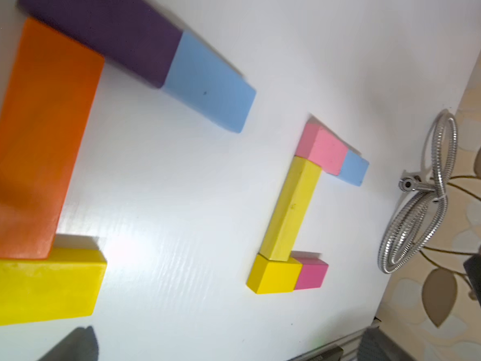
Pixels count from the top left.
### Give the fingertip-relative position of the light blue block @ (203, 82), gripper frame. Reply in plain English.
14 mm to the left, 69 mm up and 94 mm forward in the gripper frame.

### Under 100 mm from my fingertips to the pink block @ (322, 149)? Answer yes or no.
No.

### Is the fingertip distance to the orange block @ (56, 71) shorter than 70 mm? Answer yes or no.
No.

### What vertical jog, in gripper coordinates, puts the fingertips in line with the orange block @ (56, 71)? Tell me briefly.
It's 78 mm up.

